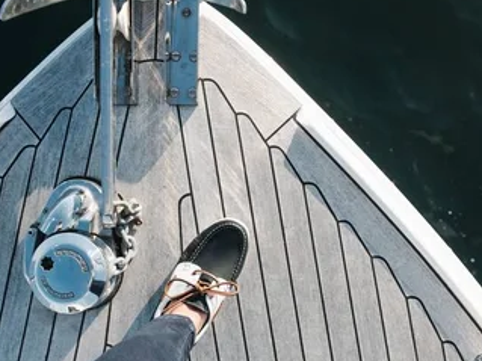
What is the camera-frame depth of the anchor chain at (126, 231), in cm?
195.8
